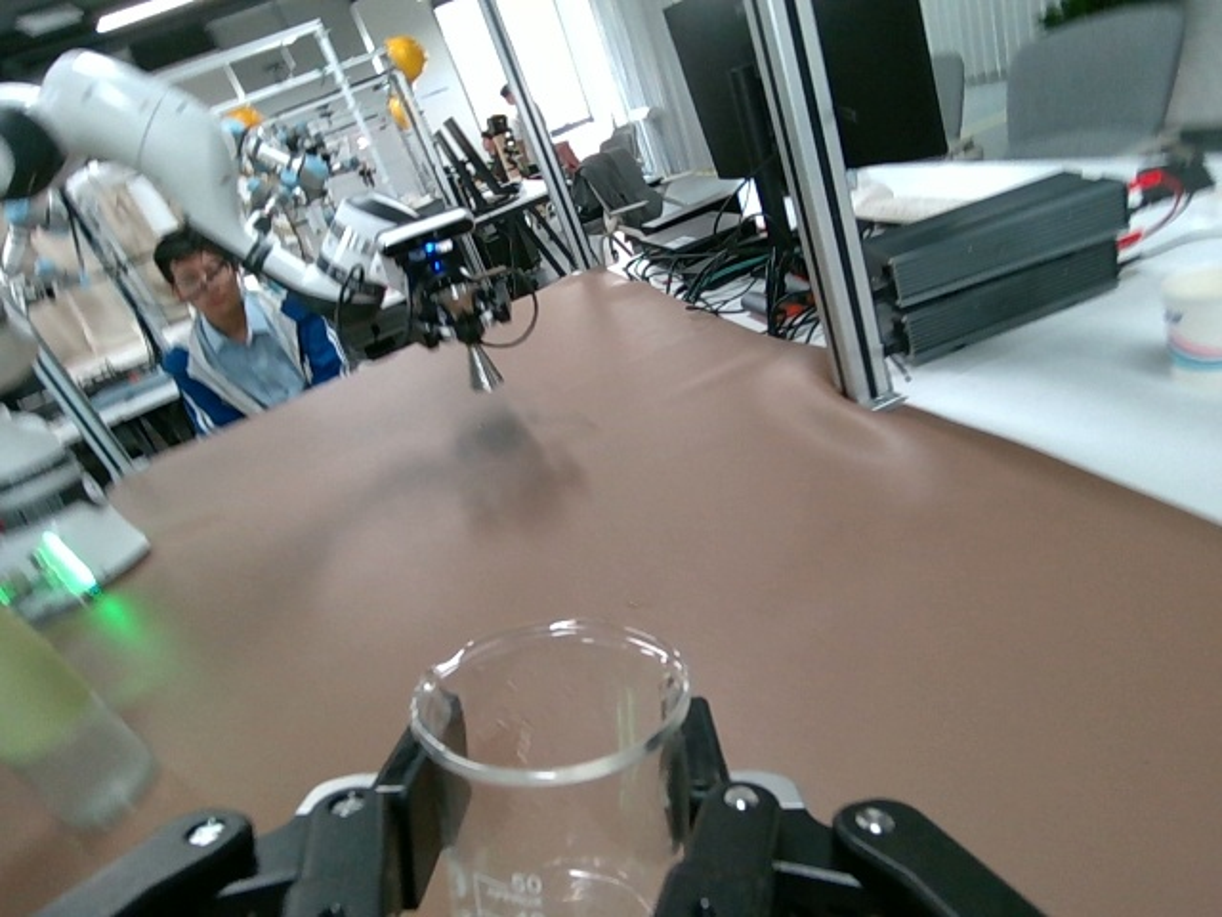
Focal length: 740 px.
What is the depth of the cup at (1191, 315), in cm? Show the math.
Actual span: about 9.2 cm
Opposite edges: (1191, 272), (1191, 384)
Span in the image = 384 - 272 = 112 px
Depth = focal length * actual span / span in the image = 740 * 9.2 / 112 = 60.8 cm
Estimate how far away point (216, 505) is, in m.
1.22
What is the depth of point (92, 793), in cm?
57.5
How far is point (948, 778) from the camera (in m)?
0.38
